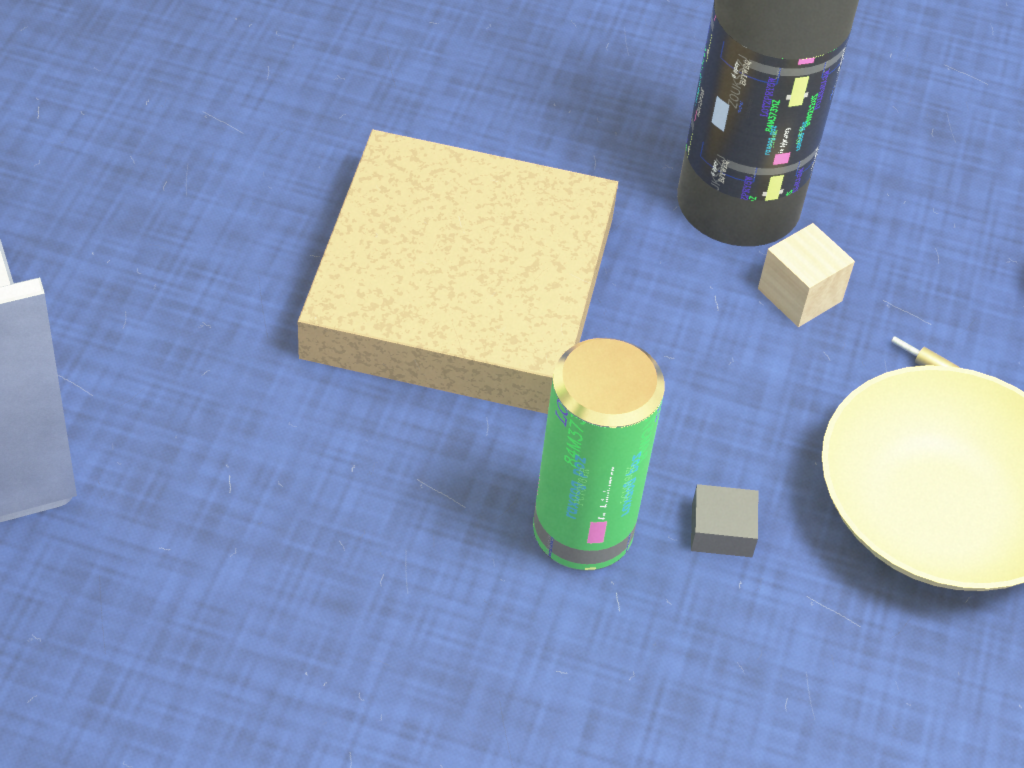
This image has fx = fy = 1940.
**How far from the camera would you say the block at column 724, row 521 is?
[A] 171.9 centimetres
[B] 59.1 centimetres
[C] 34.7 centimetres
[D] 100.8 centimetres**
D

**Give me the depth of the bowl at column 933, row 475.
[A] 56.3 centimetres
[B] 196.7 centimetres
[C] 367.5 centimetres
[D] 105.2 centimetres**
D

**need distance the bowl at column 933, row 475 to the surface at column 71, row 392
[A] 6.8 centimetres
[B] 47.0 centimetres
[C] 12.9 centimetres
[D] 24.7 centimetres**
B

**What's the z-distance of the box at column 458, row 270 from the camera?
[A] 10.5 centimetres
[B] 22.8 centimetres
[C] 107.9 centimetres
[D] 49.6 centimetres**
C

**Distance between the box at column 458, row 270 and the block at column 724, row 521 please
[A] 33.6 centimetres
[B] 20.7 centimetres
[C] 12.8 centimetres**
B

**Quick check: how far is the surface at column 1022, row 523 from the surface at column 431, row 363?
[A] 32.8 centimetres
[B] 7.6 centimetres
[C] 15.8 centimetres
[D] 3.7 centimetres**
A

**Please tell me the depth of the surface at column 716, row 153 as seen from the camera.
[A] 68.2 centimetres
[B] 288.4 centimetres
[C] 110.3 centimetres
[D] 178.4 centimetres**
C

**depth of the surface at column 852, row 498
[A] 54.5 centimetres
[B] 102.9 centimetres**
B

